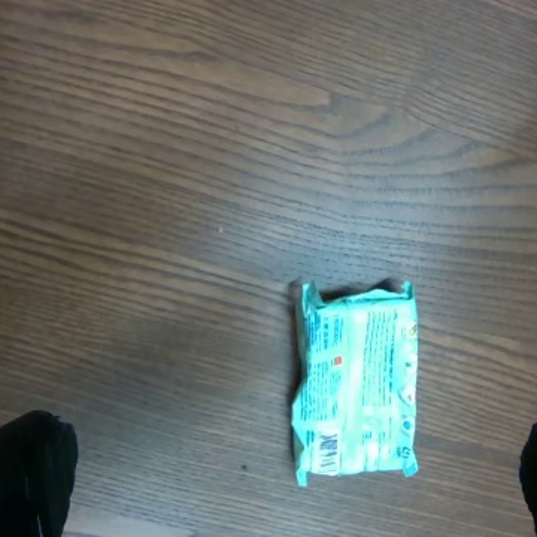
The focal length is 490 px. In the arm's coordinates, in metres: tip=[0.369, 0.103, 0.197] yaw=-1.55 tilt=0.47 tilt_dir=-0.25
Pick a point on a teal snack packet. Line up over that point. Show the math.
Teal snack packet: at (355, 402)
Spot straight below the gripper: (244, 323)
Error right in the picture ≈ 0.064 m
Error up in the picture ≈ -0.043 m
Picture right, in the arm's axes = (cos(yaw), sin(yaw)) = (cos(-1.55), sin(-1.55)) = (0.021, -1.000)
Picture up, in the arm's axes = (-sin(yaw), cos(yaw)) = (1.000, 0.021)
Move = error right × picture right + error up × picture up = 0.064 × (0.021, -1.000) + (-0.043) × (1.000, 0.021) = (-0.042, -0.065) m
Goal = tip + move = (0.369, 0.103) + (-0.042, -0.065) = (0.327, 0.038) m
Length of the move = √((-0.042)² + (-0.065)²) = 0.077 m
Lined up already (within 0.02 m)? 0.077 ≥ 0.02, so no
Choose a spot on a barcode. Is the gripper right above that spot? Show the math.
Barcode: at (328, 461)
Spot straight below the gripper: (244, 323)
Error right in the picture ≈ 0.050 m
Error up in the picture ≈ -0.081 m
Picture right, in the arm's axes = (cos(yaw), sin(yaw)) = (cos(-1.55), sin(-1.55)) = (0.021, -1.000)
Picture up, in the arm's axes = (-sin(yaw), cos(yaw)) = (1.000, 0.021)
Move = error right × picture right + error up × picture up = 0.050 × (0.021, -1.000) + (-0.081) × (1.000, 0.021) = (-0.080, -0.052) m
Goal = tip + move = (0.369, 0.103) + (-0.080, -0.052) = (0.289, 0.051) m
Length of the move = √((-0.080)² + (-0.052)²) = 0.095 m
Lined up (within 0.02 m)? 0.095 ≥ 0.02, so no
